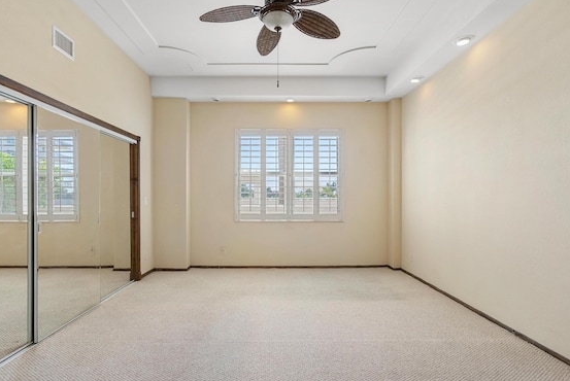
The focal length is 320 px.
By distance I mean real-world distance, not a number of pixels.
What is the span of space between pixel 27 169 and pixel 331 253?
4.49m

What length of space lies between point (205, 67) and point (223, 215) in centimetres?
242

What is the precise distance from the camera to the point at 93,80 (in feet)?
11.6

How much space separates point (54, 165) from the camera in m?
2.97

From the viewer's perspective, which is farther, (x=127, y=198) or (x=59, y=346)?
(x=127, y=198)

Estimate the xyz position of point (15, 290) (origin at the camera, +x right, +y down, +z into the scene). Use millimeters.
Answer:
(-2232, 834, 2592)

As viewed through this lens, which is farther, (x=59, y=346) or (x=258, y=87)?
(x=258, y=87)

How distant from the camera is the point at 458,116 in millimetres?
4035

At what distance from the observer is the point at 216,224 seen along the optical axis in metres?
5.66

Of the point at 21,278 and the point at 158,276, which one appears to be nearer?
the point at 21,278

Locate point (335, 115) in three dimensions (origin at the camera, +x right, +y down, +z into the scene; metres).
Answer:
(0.88, -1.31, 5.81)

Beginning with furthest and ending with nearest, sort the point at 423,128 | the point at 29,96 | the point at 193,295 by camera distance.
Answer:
the point at 423,128
the point at 193,295
the point at 29,96

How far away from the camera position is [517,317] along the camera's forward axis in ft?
9.89

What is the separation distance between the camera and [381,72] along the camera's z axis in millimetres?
5220

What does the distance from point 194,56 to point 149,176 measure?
2.03m

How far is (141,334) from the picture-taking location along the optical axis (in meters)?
2.92

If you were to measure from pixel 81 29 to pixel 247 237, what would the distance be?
146 inches

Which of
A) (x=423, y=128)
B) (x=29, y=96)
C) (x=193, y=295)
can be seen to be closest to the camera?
(x=29, y=96)

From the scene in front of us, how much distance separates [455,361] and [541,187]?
5.28 ft

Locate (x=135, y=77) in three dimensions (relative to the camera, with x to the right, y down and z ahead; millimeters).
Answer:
(-2166, -1628, 4679)

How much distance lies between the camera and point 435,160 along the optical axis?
457 cm

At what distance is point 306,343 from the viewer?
2.78m

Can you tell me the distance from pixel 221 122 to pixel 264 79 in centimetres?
106
